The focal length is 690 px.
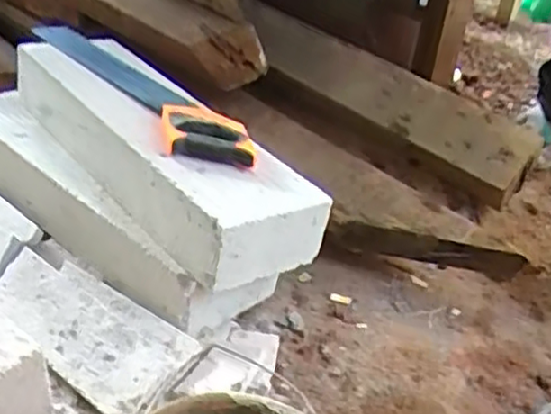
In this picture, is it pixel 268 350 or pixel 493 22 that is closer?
pixel 268 350

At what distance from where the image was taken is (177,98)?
101.9 centimetres

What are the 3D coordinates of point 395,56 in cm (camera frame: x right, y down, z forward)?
(22.5, -28.3, 130.3)

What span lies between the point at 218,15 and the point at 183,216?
1.271ft

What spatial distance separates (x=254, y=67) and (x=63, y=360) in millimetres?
533

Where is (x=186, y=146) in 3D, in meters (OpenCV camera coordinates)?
(-0.115, -0.079, 0.890)

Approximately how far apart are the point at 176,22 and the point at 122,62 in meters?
0.11

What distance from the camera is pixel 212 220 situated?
78.4cm

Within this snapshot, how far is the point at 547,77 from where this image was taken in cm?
131.4

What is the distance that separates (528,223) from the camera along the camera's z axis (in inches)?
47.76

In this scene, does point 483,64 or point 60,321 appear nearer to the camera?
point 60,321

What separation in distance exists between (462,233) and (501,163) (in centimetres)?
19.1

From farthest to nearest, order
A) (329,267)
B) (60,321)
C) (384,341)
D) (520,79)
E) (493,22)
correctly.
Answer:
1. (493,22)
2. (520,79)
3. (329,267)
4. (384,341)
5. (60,321)

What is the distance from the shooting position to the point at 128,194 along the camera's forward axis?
924mm

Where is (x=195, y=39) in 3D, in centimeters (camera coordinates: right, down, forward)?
(-12.5, -26.2, 107.3)

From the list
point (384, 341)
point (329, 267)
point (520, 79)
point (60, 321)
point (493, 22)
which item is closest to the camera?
point (60, 321)

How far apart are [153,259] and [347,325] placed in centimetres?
29.2

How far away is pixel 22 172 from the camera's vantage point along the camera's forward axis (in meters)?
1.01

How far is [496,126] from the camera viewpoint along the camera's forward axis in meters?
1.08

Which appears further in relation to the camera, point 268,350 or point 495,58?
point 495,58

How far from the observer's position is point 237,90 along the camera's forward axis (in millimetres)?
1144

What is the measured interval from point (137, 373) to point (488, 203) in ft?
2.10

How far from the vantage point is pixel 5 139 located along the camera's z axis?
1.04m
